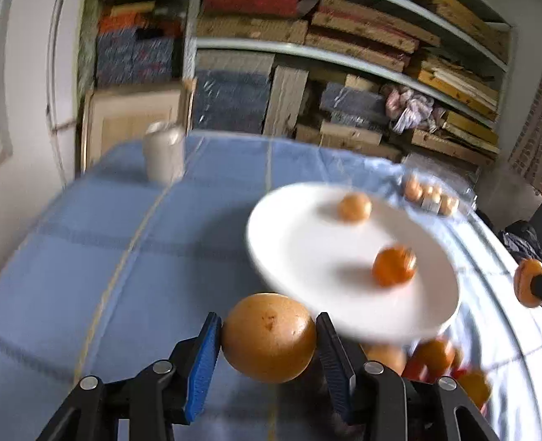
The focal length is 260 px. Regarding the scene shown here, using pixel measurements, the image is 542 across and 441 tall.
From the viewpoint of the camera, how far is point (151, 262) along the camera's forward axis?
0.812 ft

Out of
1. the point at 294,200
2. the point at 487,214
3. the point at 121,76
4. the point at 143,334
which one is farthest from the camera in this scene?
the point at 487,214

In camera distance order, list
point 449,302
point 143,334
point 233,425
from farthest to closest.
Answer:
point 449,302, point 143,334, point 233,425

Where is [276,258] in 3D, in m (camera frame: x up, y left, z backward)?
(-0.039, -0.006, -0.260)

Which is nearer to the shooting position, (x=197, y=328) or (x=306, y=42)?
(x=197, y=328)

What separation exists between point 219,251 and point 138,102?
1.200 m

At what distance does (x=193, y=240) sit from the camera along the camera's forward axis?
28.5 centimetres

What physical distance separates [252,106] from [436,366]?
132.8cm

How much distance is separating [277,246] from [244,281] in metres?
0.056

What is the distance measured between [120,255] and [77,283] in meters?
0.060

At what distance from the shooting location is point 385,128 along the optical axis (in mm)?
1272

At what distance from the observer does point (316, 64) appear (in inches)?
46.72

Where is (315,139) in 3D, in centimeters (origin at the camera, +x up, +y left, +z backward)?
(43.7, -23.6, -131.6)

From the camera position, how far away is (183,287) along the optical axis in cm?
22.8

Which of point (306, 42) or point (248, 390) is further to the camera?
point (306, 42)

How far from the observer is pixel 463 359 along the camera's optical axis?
0.612ft

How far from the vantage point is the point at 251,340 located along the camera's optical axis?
0.096 m

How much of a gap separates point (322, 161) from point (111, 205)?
1.400ft

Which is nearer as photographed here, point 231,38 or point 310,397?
point 310,397

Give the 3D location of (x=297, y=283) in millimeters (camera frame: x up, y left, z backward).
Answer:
(-60, -25, -240)

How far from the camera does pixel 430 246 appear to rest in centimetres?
29.9

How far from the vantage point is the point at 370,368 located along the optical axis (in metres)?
0.067

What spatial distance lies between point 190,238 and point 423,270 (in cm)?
29.2
